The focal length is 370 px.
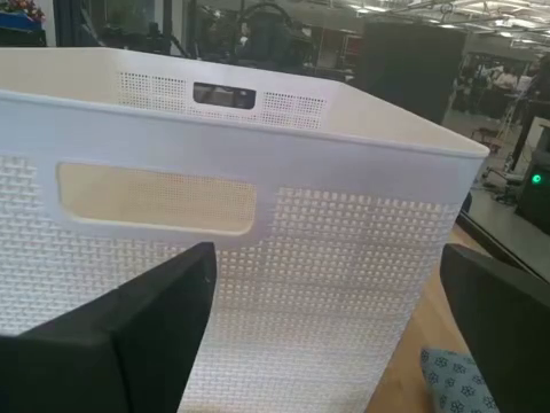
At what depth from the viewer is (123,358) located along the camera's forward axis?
66 mm

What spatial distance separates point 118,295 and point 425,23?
4893mm

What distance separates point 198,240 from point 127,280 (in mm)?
34

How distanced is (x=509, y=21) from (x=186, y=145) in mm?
4897

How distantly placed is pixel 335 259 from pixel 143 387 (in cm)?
10.2

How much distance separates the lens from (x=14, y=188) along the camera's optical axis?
0.138 meters

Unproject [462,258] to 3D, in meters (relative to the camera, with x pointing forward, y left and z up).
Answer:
(0.091, -0.047, -0.013)

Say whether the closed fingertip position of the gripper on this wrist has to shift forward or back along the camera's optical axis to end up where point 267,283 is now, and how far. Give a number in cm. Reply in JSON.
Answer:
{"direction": "forward", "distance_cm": 5.3}

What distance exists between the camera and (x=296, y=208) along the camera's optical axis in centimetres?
14.4

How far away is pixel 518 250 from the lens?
236.7cm

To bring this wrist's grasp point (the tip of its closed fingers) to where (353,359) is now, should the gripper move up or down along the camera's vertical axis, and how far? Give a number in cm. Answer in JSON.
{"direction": "down", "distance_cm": 6.0}

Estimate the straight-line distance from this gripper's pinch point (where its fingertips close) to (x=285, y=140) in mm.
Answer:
49

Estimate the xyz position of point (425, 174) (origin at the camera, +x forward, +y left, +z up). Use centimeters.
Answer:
(13.7, -5.7, 1.2)

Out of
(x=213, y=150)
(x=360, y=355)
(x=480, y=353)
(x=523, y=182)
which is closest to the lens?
(x=480, y=353)

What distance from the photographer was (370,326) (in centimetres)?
17.9

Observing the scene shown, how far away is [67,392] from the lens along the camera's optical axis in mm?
54

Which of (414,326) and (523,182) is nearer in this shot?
(414,326)

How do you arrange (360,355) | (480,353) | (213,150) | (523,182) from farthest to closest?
(523,182)
(360,355)
(213,150)
(480,353)

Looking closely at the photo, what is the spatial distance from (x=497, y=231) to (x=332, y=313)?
292.3 centimetres

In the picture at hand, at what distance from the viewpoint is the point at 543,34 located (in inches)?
141.89

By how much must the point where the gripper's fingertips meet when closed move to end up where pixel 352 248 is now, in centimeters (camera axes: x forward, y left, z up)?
(4.9, -1.7, 0.1)

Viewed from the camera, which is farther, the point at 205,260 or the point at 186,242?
the point at 186,242

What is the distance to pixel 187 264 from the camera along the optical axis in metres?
0.093

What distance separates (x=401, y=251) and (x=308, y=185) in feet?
0.174

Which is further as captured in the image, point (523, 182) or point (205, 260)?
point (523, 182)

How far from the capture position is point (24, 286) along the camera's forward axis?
6.06 inches

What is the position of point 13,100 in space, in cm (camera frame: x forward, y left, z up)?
(12.2, 8.3, 3.4)
